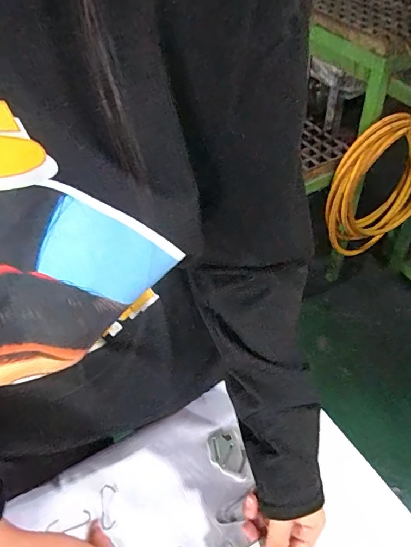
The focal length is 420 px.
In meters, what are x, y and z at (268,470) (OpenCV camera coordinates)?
(0.055, 0.171, 0.347)

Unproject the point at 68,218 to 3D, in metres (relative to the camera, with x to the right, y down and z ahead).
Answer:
(-0.054, -0.021, 0.176)

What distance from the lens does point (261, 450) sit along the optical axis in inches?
13.95

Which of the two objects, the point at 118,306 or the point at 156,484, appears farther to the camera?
the point at 156,484

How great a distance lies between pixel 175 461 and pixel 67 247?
36.2 centimetres

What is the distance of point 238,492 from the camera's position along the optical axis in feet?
1.44

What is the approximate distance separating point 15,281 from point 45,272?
16 mm

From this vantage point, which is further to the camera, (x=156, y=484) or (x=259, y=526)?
(x=156, y=484)

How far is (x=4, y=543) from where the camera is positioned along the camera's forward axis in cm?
28.0

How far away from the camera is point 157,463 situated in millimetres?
466

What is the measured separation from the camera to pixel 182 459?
1.532 ft

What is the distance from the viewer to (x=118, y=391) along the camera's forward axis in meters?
0.38

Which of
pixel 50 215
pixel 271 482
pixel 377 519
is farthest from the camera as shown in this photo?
pixel 377 519

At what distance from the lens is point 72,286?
194 millimetres

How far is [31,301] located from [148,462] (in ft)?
1.10

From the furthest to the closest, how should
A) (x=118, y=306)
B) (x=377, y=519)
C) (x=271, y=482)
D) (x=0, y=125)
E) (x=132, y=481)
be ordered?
(x=132, y=481)
(x=377, y=519)
(x=271, y=482)
(x=118, y=306)
(x=0, y=125)

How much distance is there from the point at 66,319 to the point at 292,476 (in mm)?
244

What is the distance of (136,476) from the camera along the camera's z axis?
18.07 inches

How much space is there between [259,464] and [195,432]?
0.14 m

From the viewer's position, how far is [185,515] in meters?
0.43

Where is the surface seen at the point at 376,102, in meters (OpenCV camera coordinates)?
(0.395, -0.391, 0.970)

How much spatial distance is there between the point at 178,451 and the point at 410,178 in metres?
1.03
